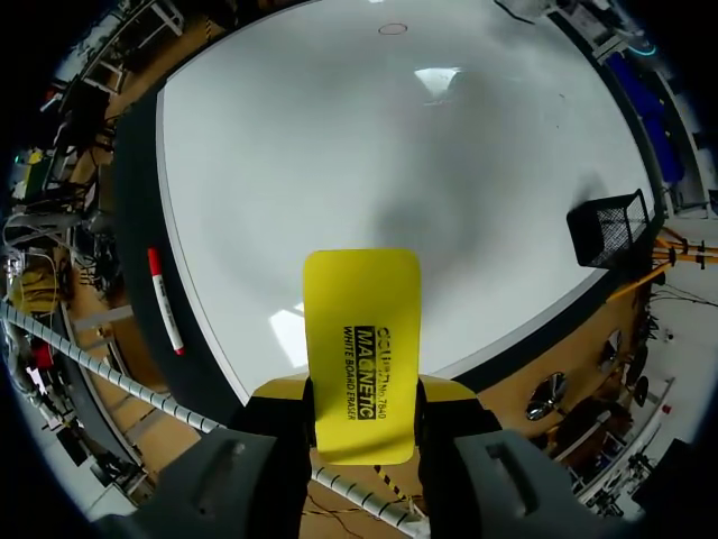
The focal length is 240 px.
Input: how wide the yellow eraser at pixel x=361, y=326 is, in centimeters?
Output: 4.5 cm.
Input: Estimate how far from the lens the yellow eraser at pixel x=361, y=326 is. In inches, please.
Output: 3.5 in.
